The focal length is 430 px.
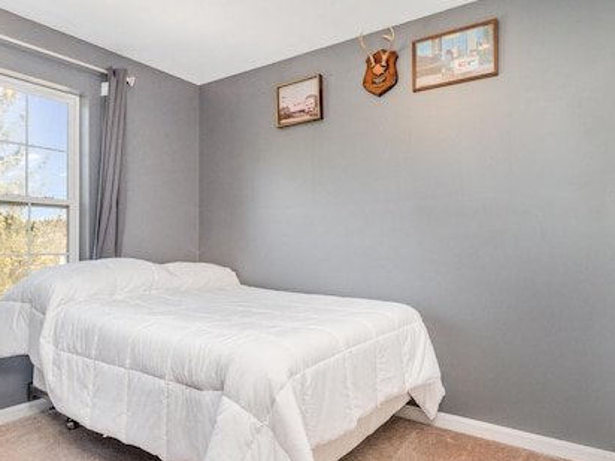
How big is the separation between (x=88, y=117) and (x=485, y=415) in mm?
3227

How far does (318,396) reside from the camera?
1.56 meters

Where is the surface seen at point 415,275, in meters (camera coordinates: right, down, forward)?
(0.67, 0.28, 2.66)

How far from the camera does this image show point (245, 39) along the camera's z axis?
3054mm

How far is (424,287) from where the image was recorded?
2618 mm

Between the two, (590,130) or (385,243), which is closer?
(590,130)

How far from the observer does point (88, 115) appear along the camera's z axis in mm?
3082

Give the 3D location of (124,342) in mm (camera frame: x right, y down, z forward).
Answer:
(-802, 494, 1855)

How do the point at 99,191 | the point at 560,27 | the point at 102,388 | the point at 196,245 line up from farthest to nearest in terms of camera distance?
the point at 196,245 → the point at 99,191 → the point at 560,27 → the point at 102,388

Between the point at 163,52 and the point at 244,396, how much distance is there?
2757 mm

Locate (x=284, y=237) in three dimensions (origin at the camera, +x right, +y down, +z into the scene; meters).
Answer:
(-0.18, 0.06, 3.29)

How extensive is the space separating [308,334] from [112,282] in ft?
4.66

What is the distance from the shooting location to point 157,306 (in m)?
2.32

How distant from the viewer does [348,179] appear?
2.98 metres

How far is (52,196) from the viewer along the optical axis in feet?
9.71

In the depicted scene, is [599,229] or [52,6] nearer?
[599,229]

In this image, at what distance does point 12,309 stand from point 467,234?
8.62ft

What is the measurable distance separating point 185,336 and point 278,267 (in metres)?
1.63

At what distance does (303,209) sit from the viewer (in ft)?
10.5

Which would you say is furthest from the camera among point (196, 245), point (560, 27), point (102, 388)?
point (196, 245)

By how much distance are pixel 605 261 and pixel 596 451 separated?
94cm

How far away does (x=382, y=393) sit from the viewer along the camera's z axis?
1937 millimetres

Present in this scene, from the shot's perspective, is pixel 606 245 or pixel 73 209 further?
pixel 73 209
